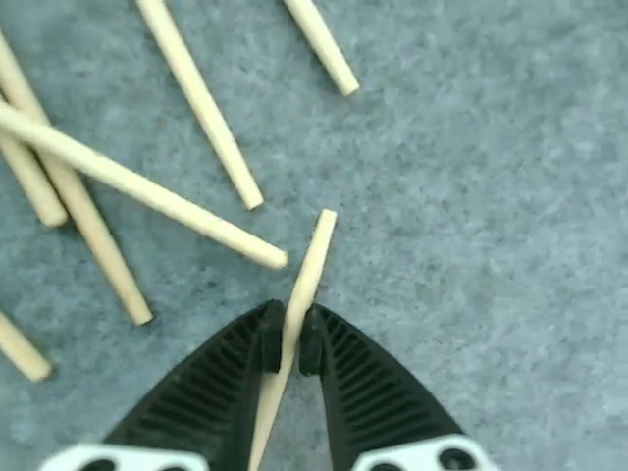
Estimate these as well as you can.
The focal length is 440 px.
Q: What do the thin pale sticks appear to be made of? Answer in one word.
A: Wood
Q: Which object has the greater depth, point 590,167 or point 236,332? Return JSON.
A: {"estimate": "point 590,167"}
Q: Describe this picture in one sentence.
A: Two black gripper fingers are at a thin pale stick, with several similar sticks scattered on a mottled grey surface.
Q: Less than 200 mm from the camera: is that where the long stick at 138,187 is? Return JSON.
A: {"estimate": true}
Q: Between the single chopstick at 312,253 and point 430,429, which is further from where the shot was taken? Return JSON.
A: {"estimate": "single chopstick at 312,253"}
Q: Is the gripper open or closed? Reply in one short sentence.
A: The gripper is nearly closed, with its black fingers around a thin stick.
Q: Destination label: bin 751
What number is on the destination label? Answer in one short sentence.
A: The destination label says bin 751.
